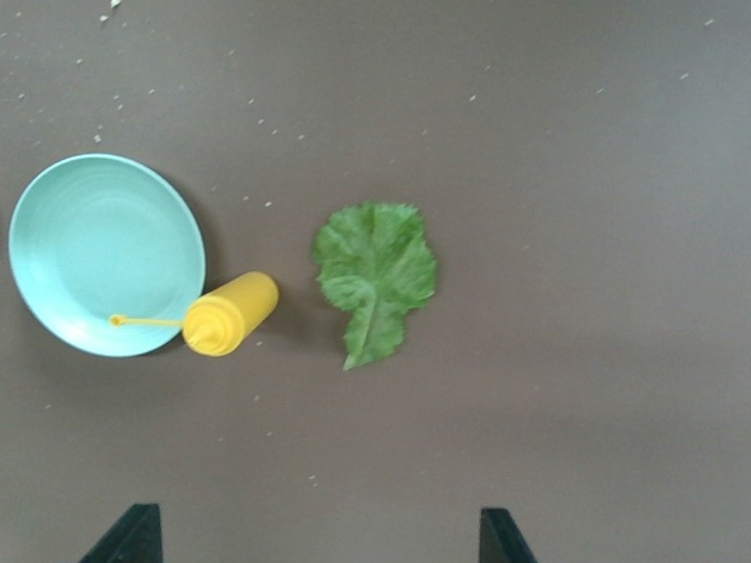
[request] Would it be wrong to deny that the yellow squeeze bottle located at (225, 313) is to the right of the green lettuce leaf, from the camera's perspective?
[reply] no
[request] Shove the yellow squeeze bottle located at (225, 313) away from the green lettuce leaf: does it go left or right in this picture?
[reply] left
